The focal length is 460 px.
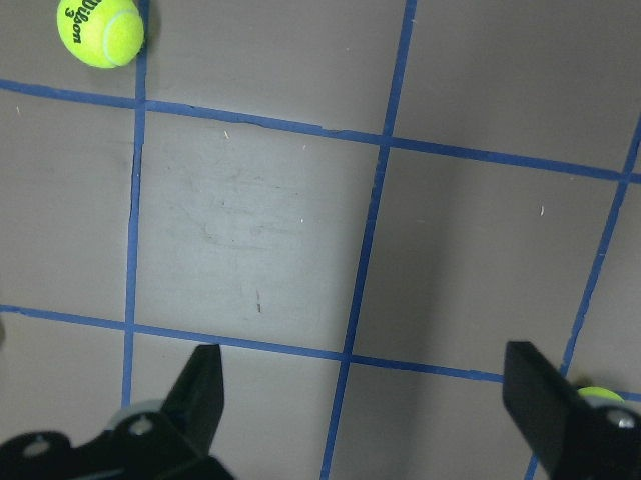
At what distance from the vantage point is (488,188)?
1.556ft

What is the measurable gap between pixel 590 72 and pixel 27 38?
1.801 feet

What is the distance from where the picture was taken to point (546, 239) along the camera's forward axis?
19.05 inches

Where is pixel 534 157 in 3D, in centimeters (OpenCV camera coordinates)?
(21.3, -8.5, 46.8)

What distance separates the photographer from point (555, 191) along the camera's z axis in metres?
0.47

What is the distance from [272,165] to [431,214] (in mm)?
170

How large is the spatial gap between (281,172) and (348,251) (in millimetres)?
107

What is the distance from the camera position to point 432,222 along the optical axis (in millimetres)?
482

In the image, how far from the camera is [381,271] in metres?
0.49

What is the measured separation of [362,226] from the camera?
0.48 meters

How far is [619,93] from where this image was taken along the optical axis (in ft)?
1.49

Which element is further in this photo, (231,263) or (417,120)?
(231,263)

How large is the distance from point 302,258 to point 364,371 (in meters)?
0.15

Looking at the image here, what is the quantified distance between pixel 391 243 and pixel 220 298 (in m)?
0.19

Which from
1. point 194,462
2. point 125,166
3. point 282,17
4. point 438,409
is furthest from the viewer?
point 438,409

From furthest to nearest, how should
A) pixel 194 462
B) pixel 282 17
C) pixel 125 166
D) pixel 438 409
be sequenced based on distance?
1. pixel 438 409
2. pixel 125 166
3. pixel 282 17
4. pixel 194 462

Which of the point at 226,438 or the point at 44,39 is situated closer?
the point at 44,39

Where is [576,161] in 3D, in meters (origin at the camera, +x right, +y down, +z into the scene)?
(0.255, -0.081, 0.468)

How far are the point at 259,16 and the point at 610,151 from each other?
1.218ft

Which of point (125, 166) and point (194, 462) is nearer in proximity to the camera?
point (194, 462)

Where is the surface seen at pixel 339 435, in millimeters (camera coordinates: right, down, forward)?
(18, 223, 535)

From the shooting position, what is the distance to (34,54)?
0.45 m

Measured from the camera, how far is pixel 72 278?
0.50 meters
